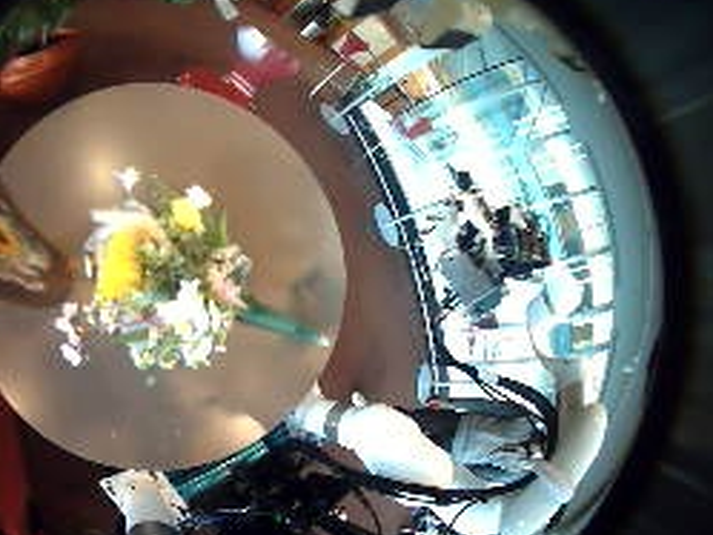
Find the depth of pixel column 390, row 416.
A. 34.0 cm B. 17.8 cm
A
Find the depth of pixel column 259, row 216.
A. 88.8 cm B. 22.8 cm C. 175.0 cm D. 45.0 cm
D
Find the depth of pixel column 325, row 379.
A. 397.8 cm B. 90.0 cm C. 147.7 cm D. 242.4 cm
C
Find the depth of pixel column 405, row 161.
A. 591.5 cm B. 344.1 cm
B
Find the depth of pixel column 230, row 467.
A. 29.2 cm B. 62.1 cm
A
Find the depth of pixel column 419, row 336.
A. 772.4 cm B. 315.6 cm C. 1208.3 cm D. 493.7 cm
B
